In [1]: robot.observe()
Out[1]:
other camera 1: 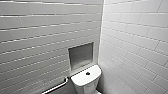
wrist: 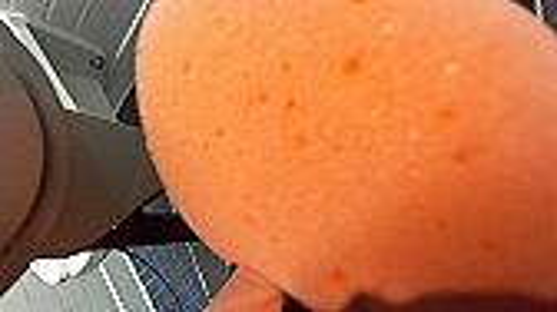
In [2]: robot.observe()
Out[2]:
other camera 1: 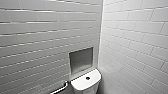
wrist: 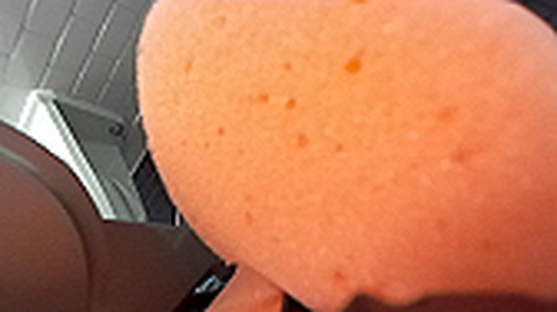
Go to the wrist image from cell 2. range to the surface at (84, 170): 60 cm
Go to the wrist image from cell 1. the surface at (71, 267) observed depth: 65 cm
